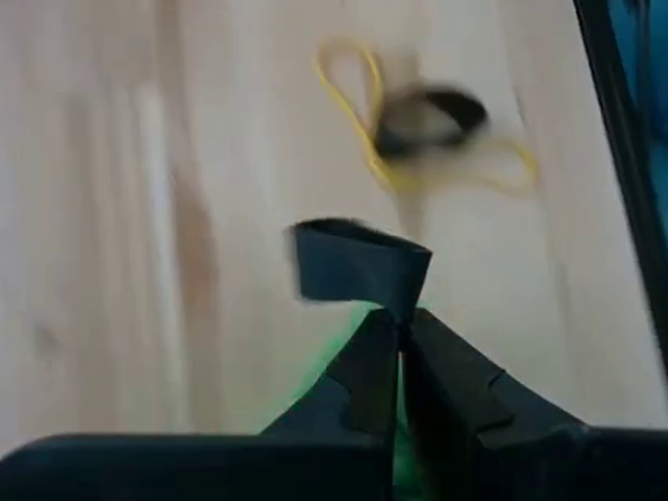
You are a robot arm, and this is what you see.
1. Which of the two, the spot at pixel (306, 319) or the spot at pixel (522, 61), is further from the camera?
The spot at pixel (522, 61).
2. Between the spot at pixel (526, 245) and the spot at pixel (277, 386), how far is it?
5.4 inches.
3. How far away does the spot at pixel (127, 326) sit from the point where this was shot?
8.1 inches.
